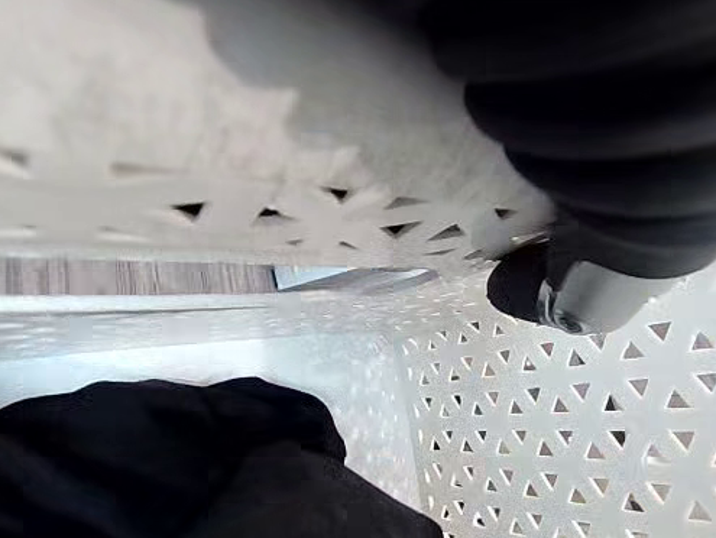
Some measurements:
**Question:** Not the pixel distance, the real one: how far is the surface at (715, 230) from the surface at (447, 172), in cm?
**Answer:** ~4.2 centimetres.

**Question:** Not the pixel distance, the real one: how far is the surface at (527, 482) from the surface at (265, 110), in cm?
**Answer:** ~21.2 centimetres.

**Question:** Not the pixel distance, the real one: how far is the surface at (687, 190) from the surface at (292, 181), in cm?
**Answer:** ~5.7 centimetres.

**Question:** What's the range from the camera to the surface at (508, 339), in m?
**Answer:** ~0.215 metres.

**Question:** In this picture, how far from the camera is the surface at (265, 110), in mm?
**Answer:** ~53 millimetres.

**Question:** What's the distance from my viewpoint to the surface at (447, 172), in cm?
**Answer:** ~7.1 centimetres.

